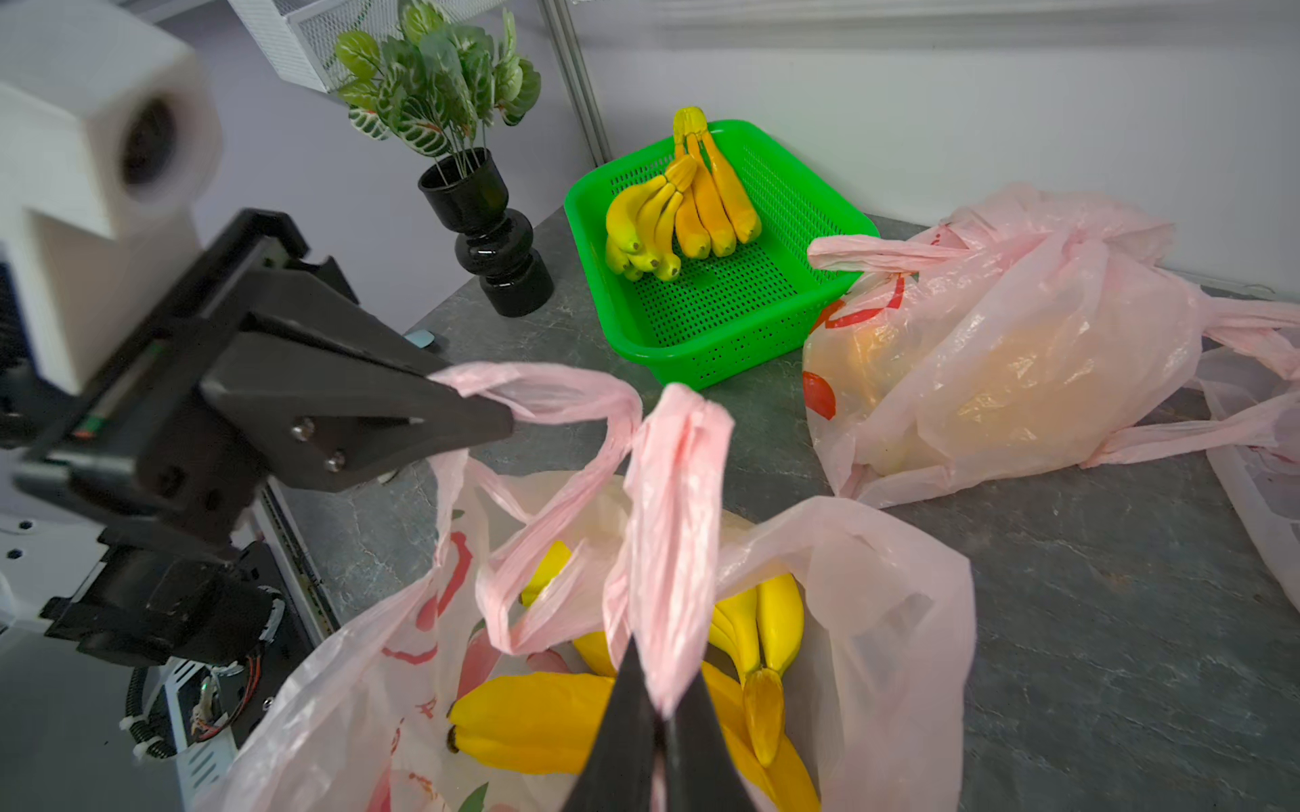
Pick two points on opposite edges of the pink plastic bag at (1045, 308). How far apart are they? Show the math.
True size ~ 18.0 cm
Endpoints: (1026, 186), (1070, 465)
Apparent size = sqrt((1070 - 1026)**2 + (465 - 186)**2) = 282 px
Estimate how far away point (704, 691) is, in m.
0.072
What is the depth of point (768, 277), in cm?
54.6
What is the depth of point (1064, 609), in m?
0.298
